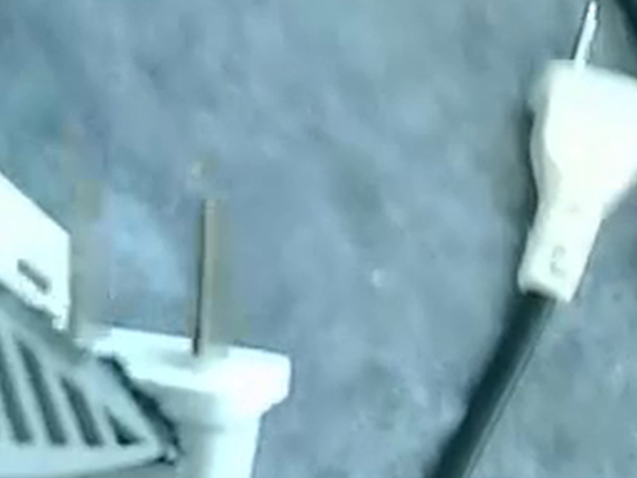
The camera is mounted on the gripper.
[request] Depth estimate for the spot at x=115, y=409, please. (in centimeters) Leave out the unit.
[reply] 8.4
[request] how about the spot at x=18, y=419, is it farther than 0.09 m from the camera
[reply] no
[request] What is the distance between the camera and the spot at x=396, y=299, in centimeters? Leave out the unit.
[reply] 19.5
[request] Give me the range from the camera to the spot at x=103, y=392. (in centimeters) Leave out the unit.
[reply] 8.3
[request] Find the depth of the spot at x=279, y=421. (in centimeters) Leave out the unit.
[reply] 18.4
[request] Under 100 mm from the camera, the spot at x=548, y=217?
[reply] no
